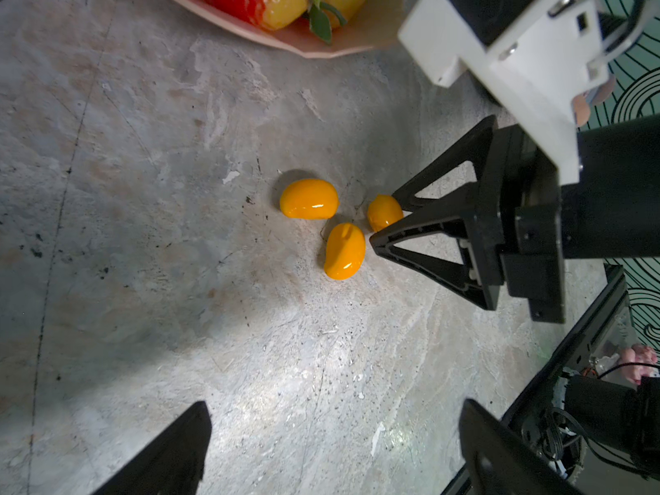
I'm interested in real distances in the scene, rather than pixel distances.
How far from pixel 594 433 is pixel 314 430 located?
1.058 feet

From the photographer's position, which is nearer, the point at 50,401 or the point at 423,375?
the point at 50,401

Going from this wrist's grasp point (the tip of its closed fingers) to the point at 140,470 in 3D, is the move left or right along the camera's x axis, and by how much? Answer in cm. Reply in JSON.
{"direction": "left", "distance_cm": 4.6}

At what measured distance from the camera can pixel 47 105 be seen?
0.134m

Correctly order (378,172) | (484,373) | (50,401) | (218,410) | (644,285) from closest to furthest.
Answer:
(50,401) → (218,410) → (378,172) → (484,373) → (644,285)

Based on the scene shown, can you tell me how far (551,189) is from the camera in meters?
0.111

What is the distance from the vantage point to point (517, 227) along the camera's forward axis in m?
0.111

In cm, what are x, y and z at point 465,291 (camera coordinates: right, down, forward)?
(8.1, 2.5, 16.4)

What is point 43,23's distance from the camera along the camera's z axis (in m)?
0.136

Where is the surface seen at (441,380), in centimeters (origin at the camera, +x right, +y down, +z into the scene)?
(10.1, 11.3, 24.7)

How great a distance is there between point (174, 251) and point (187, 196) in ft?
0.099

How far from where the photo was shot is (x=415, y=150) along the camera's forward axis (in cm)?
25.1

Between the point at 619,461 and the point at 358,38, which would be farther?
the point at 619,461

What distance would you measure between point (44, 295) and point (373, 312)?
7.37 inches

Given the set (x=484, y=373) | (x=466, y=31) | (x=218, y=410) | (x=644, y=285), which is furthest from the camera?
(x=644, y=285)

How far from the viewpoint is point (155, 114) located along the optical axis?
6.10 inches

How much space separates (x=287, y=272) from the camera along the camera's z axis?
0.185m

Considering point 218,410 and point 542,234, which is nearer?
point 542,234

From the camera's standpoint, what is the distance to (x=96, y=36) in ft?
0.476

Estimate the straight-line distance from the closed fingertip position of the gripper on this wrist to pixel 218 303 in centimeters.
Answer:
9.8

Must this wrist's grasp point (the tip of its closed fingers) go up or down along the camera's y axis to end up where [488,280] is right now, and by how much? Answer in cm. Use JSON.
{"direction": "up", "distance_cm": 3.7}

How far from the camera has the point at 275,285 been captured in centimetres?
18.0

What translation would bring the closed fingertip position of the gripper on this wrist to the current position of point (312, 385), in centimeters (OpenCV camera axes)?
(-1.4, 3.6, 9.3)

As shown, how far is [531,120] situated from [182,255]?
17.0 centimetres

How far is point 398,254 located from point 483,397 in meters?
0.199

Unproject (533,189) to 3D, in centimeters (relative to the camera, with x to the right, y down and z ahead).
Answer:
(8.8, -2.4, 11.8)

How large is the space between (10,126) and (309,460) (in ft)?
0.758
